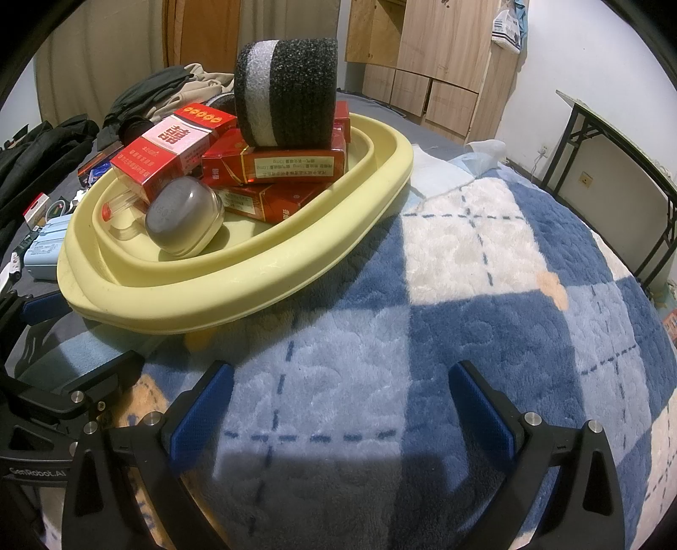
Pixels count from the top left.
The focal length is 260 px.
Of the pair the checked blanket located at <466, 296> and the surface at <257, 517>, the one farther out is the checked blanket located at <466, 296>.
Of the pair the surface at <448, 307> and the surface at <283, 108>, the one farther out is the surface at <448, 307>.
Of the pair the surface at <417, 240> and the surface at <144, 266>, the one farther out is the surface at <417, 240>.
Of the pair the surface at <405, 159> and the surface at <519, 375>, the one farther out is the surface at <405, 159>.
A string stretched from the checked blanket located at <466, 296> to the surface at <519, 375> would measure 6.6 cm.
